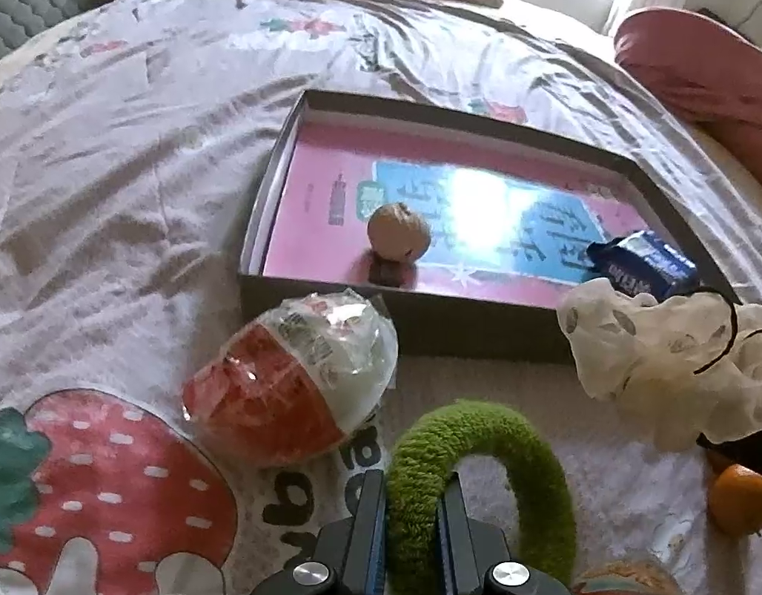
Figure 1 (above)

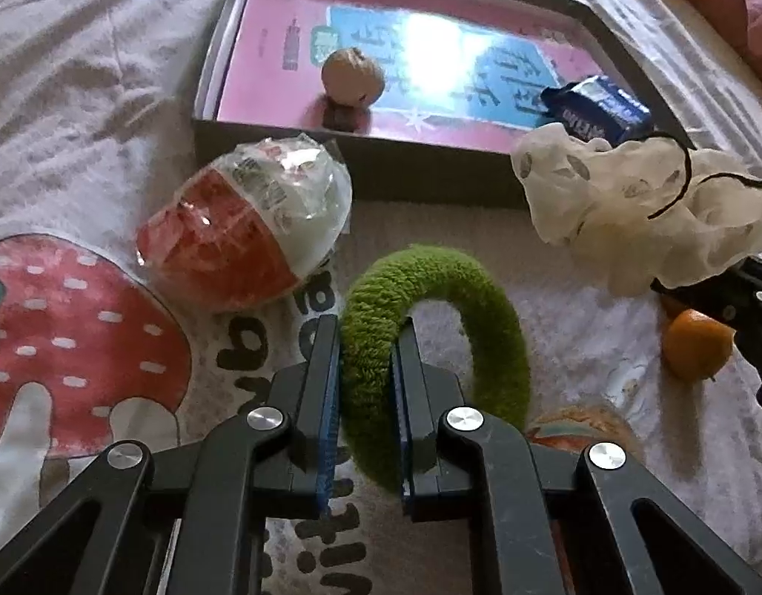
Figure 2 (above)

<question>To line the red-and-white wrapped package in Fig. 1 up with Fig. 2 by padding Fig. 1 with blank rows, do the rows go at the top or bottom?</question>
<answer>bottom</answer>
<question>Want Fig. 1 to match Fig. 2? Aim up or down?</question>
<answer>down</answer>
